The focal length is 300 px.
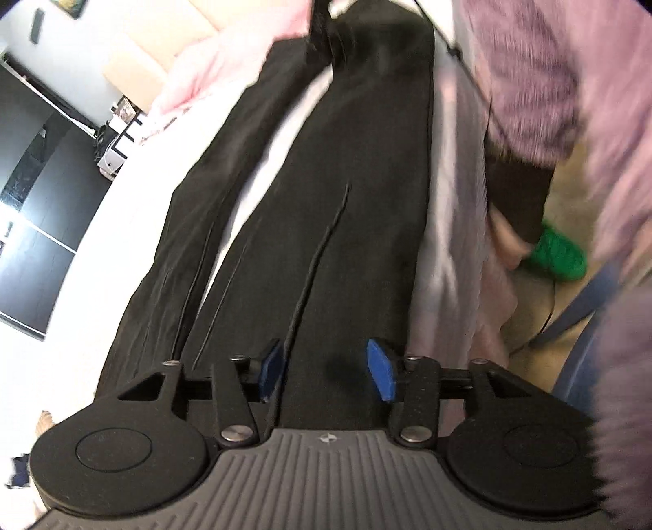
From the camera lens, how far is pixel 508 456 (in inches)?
1.82

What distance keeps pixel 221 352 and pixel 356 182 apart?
0.571 feet

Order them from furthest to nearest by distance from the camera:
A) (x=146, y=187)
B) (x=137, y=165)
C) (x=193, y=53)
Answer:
(x=137, y=165), (x=193, y=53), (x=146, y=187)

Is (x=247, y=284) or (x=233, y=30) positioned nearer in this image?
(x=247, y=284)

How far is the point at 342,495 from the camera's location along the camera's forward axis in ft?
0.142

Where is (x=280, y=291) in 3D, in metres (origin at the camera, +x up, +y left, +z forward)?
(-0.014, 0.036, 0.227)

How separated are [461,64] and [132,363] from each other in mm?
513

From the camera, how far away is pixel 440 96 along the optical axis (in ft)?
0.806

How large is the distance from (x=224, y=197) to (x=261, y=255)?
0.400ft

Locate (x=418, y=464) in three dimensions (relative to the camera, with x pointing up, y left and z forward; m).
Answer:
(-0.038, -0.018, 0.050)

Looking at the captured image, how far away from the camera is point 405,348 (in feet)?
0.550

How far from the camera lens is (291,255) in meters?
0.236

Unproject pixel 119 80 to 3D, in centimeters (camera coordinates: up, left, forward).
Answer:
(115.1, 125.6, 123.3)

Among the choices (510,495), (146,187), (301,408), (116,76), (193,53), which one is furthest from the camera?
(116,76)

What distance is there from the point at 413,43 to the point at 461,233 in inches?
10.60

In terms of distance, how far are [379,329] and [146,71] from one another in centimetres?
181.6

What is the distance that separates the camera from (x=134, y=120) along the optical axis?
4.910 feet

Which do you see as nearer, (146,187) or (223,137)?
(223,137)

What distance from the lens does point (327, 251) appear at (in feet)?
0.715

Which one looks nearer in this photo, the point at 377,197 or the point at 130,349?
the point at 377,197

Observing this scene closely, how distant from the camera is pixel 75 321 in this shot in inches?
24.66

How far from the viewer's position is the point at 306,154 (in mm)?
283

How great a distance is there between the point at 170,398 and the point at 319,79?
47.1cm
